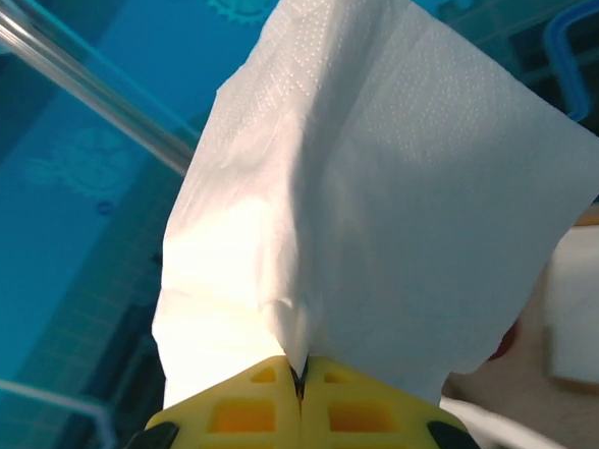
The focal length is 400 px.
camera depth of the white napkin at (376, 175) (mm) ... 105
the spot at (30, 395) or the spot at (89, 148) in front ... spot at (30, 395)
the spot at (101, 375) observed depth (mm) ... 706
